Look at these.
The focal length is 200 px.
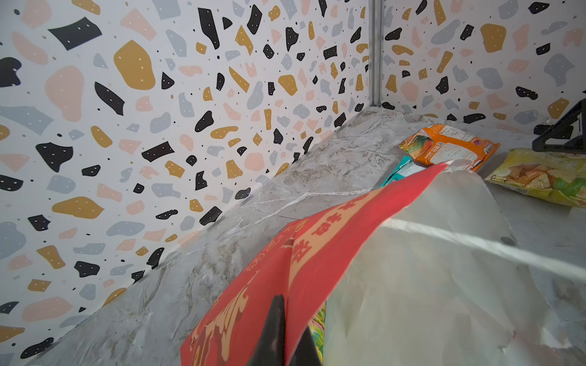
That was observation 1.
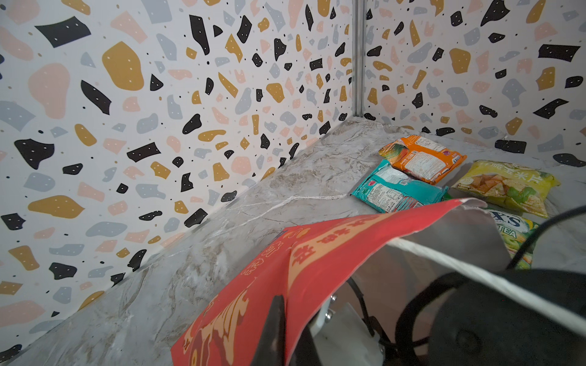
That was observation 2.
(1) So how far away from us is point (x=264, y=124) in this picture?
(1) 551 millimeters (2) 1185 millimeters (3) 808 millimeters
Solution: 1
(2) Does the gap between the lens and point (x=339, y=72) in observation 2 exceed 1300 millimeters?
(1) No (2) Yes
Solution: 1
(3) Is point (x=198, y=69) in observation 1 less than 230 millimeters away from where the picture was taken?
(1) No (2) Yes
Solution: 1
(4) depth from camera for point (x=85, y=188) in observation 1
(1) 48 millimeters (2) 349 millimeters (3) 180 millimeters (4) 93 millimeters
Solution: 2
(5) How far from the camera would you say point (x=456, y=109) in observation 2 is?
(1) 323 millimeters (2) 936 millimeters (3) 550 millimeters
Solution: 3
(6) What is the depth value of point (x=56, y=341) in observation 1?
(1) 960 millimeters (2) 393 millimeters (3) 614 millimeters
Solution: 2
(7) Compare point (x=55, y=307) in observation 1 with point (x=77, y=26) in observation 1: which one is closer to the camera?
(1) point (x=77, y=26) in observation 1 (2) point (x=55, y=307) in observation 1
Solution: 1
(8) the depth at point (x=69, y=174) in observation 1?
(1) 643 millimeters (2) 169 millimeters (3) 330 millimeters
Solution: 3
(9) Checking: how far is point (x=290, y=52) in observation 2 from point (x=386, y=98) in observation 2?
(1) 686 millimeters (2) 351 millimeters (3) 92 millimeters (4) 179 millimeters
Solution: 2
